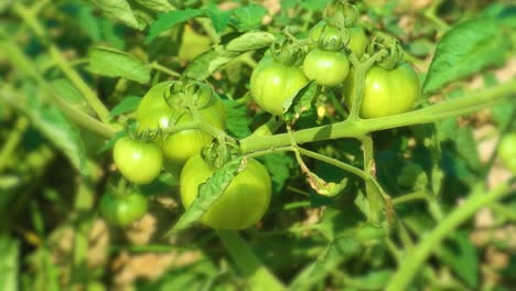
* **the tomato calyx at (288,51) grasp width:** 24 mm
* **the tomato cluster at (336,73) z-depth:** 672 mm
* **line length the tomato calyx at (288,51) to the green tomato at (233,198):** 103 mm
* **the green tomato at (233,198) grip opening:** 60 mm
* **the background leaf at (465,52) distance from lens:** 698 mm
